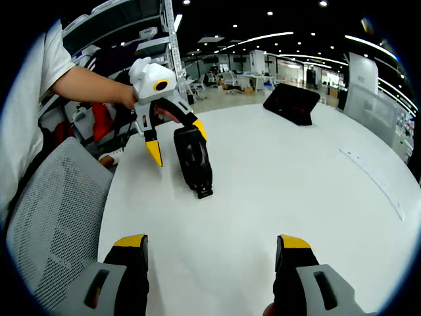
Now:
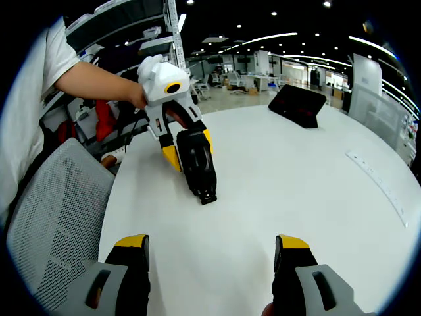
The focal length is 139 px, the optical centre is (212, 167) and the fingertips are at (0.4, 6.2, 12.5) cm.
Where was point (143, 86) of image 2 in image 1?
[134, 86]
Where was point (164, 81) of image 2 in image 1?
[153, 80]
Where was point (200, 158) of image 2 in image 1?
[197, 153]
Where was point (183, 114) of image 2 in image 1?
[174, 110]
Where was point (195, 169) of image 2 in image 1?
[191, 164]
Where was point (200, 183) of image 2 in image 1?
[197, 177]
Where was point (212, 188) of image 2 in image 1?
[208, 182]
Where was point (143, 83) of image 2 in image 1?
[134, 83]
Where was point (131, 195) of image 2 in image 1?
[129, 193]
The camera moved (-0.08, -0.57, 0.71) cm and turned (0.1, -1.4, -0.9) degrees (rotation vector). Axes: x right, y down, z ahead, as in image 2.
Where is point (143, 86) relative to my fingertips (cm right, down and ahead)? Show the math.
In image 1: (134, 86)
Lens distortion: too large to triangulate
Estimated depth ~ 19.2 cm
Right of the camera ~ -12.1 cm
Down from the camera ~ -14.1 cm
Offset = (right, down, depth) - fingertips = (-12.1, -14.1, 19.2) - (0.4, 6.2, 12.5) = (-12.5, -20.3, 6.7) cm
Between the fingers? no
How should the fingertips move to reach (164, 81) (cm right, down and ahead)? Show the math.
In image 1: (153, 80)
Lens distortion: too large to triangulate
Estimated depth ~ 17.1 cm
Right of the camera ~ -7.2 cm
Down from the camera ~ -12.7 cm
Offset = (right, down, depth) - fingertips = (-7.2, -12.7, 17.1) - (0.4, 6.2, 12.5) = (-7.6, -18.9, 4.6) cm
Between the fingers? no
